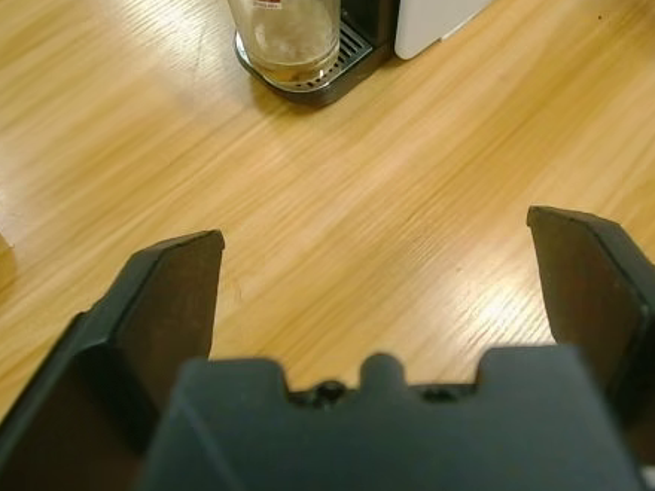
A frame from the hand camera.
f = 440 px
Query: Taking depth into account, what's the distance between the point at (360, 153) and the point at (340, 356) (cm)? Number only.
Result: 14.3
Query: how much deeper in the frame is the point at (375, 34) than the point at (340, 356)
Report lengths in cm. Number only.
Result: 4.4
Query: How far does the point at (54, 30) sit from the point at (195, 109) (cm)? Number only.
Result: 13.4
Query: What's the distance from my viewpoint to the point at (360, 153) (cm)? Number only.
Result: 31.7
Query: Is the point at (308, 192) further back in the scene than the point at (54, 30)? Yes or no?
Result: no
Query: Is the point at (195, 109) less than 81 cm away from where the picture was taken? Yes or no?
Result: yes
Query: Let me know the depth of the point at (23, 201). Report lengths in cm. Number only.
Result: 31.0
